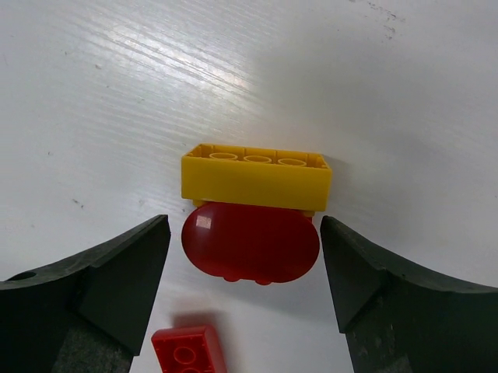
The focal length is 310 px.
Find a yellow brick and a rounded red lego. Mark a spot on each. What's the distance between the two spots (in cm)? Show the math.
Yellow brick: pixel (284, 179), depth ≈ 12.5 cm
Rounded red lego: pixel (265, 245), depth ≈ 13.2 cm
Gap across the image ≈ 2.9 cm
Depth gap = 13.2 - 12.5 = 0.7 cm
Total distance = √(gap across the image² + depth gap²) = √(2.9² + 0.7²) = 3.0 cm
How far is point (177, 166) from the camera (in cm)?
16.1
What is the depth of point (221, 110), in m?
0.151
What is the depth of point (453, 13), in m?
0.133
